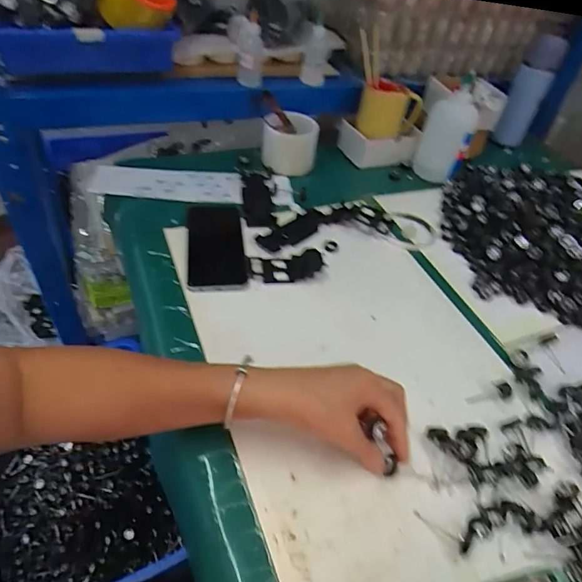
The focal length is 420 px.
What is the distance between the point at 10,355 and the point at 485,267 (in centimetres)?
55.6

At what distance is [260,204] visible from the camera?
2.081 feet

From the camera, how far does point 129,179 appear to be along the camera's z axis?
0.633 metres

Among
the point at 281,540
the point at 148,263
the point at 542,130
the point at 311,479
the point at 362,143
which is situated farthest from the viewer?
the point at 542,130

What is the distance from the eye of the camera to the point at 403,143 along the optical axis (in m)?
0.738

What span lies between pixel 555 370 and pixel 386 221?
0.965 ft

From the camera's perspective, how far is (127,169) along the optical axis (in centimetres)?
65.4

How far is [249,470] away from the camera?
1.208ft

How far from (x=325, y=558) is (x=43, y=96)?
26.03 inches

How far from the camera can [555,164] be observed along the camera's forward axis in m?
1.057

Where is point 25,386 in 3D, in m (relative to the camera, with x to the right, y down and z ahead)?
(-0.205, 0.074, 0.331)

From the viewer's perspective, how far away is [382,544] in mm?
339

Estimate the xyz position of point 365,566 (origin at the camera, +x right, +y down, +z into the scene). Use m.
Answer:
(0.058, 0.212, 0.327)

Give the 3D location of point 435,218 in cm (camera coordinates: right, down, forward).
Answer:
(23.0, -11.6, 67.4)

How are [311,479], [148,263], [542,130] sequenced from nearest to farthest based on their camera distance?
[311,479], [148,263], [542,130]

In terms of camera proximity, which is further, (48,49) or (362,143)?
(362,143)

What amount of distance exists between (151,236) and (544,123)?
958 mm

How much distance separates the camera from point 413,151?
0.755 m

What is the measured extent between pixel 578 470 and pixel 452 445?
0.123 meters

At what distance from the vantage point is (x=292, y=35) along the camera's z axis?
75.1cm

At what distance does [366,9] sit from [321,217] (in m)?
0.357

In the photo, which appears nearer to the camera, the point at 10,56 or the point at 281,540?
the point at 281,540

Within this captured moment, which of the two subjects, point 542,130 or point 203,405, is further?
point 542,130
